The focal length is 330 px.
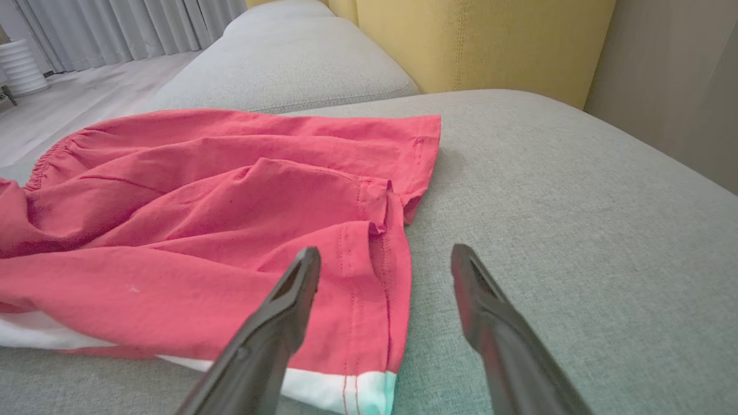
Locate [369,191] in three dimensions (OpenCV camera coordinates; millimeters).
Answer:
(1, -10, 210)

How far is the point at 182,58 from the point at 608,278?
11.461 ft

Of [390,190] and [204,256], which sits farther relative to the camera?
[390,190]

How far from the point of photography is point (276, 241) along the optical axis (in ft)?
0.664

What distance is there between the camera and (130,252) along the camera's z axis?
17.0 centimetres

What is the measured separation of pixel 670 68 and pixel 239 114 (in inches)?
25.24

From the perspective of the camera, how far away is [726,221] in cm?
20.6

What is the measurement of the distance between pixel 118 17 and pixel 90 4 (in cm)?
22.7

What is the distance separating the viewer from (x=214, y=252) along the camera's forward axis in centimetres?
19.3

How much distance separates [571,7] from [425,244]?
558 millimetres

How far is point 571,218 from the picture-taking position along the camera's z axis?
0.216 m

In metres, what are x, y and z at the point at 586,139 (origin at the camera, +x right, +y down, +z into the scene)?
(0.208, -0.066, 0.305)

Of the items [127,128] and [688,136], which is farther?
[688,136]

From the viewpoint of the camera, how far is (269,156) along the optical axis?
0.247 m

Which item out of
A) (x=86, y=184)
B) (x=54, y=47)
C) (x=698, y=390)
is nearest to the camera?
(x=698, y=390)

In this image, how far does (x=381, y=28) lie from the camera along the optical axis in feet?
3.224

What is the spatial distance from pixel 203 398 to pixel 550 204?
0.776 ft

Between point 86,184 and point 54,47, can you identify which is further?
point 54,47

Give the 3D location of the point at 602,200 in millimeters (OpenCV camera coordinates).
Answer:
(170, -5, 228)

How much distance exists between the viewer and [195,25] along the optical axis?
122.45 inches

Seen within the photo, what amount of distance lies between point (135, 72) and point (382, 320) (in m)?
3.322

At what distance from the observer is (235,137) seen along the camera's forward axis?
0.250 metres

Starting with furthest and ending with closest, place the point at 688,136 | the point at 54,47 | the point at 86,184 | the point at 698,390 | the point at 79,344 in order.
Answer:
1. the point at 54,47
2. the point at 688,136
3. the point at 86,184
4. the point at 79,344
5. the point at 698,390
